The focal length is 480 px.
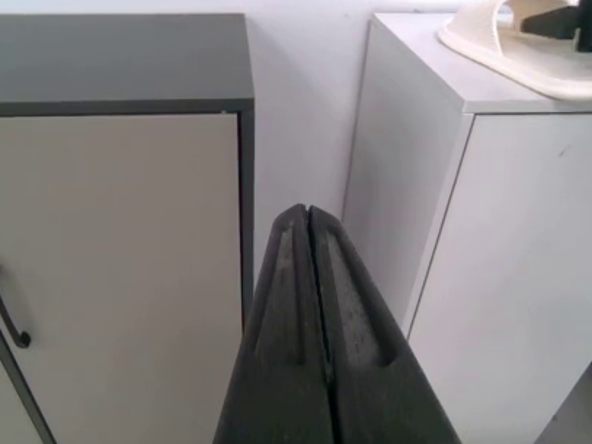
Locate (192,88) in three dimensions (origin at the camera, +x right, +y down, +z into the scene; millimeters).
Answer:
(-79, -100, 361)

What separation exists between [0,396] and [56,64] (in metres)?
0.37

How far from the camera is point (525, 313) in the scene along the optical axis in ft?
1.75

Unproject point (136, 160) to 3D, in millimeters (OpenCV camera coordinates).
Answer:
(-123, -46, 362)

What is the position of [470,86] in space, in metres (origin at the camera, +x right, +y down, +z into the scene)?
(0.137, -0.107, 0.395)

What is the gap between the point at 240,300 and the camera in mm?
465

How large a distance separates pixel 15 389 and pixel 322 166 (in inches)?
19.22

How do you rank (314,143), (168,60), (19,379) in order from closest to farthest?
(168,60) → (19,379) → (314,143)

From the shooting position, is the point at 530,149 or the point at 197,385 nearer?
the point at 530,149

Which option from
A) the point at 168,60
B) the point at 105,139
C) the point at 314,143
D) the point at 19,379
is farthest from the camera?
the point at 314,143

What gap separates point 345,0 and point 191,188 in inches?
13.63

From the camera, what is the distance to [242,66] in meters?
0.41

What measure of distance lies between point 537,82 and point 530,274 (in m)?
0.20

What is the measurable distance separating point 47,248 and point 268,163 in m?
0.37

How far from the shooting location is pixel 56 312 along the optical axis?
44.6cm

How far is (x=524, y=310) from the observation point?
0.53 meters

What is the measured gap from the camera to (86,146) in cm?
35.1

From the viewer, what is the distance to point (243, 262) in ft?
1.43

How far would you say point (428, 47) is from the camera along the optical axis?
19.11 inches

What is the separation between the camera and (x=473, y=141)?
38.9cm

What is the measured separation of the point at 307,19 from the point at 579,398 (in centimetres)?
82.8

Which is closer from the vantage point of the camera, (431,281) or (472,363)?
(431,281)

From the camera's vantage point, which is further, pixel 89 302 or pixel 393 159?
pixel 393 159
